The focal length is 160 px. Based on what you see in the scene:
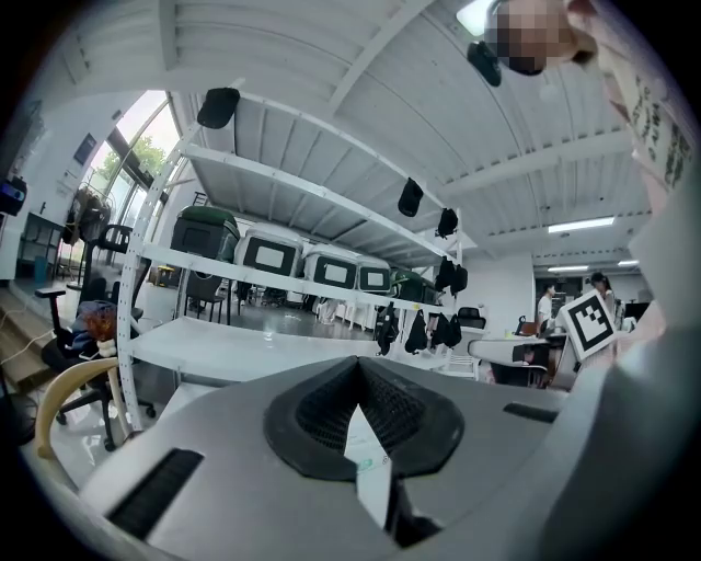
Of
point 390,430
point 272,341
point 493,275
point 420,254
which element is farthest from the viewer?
point 493,275

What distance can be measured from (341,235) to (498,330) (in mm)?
4401

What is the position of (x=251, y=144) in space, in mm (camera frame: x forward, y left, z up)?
(829, 690, 909)

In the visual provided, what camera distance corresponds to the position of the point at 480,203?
2.254 m

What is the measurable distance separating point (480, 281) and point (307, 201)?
182.76 inches

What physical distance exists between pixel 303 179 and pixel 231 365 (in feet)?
4.389

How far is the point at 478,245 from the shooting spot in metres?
3.207

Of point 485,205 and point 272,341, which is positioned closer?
point 272,341

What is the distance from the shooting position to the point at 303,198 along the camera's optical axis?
770mm

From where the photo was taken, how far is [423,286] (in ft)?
4.196

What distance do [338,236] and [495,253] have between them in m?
4.408

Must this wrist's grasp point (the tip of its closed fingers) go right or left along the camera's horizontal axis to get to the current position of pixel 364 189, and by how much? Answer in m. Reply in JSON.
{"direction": "right", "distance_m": 0.079}

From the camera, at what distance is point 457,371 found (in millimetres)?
1264

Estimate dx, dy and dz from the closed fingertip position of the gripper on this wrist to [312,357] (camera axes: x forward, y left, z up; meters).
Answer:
(0.717, 0.227, -0.377)

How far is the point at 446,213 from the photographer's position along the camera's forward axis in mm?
1143

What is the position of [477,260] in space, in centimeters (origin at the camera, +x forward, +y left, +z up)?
(388.3, -336.9, 48.7)

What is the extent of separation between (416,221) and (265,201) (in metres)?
1.348

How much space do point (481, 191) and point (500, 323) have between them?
314.0 centimetres

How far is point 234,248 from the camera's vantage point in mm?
700

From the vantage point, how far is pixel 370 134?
1539 millimetres

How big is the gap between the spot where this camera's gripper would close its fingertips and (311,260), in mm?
755

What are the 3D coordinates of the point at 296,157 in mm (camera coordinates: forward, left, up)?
(964, 396, 841)

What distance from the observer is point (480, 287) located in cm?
369.5

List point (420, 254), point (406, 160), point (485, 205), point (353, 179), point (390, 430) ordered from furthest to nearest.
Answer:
point (485, 205), point (406, 160), point (420, 254), point (353, 179), point (390, 430)

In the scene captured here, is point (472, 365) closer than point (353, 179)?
No

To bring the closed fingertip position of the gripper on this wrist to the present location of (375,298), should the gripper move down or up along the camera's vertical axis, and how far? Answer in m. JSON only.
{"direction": "down", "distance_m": 0.049}
